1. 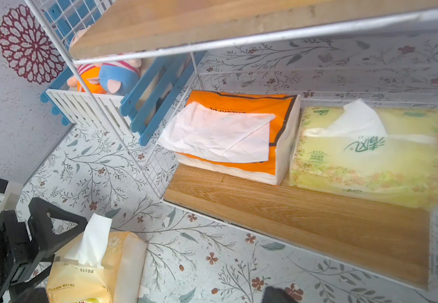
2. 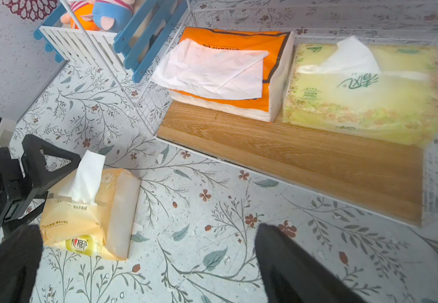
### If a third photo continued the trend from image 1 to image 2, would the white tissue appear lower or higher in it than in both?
higher

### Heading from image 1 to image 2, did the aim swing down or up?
down

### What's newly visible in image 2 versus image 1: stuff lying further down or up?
down

